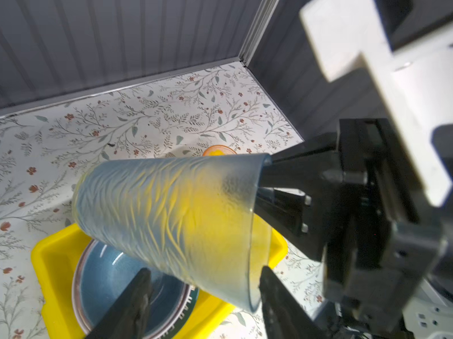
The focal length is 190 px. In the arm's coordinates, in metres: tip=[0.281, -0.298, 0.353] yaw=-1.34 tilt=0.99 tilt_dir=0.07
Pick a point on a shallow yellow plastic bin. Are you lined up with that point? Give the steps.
Shallow yellow plastic bin: pixel (58, 251)
Going straight down, the gripper lands at: (198, 279)
Offset right in the image ≈ -0.172 m
Offset up in the image ≈ 0.040 m
Image right, in the arm's axes = (cos(yaw), sin(yaw)) = (cos(-1.34), sin(-1.34)) = (0.229, -0.973)
Image up, in the arm's axes = (-sin(yaw), cos(yaw)) = (0.973, 0.229)
Move = offset right × image right + offset up × image up = -0.172 × (0.229, -0.973) + 0.040 × (0.973, 0.229) = (0.000, 0.177) m
New position = tip + move = (0.281, -0.298) + (0.000, 0.177) = (0.281, -0.121) m
Length of the move = √(0.000² + 0.177²) = 0.177 m
Lined up (within 0.02 m)? 0.177 ≥ 0.02, so no
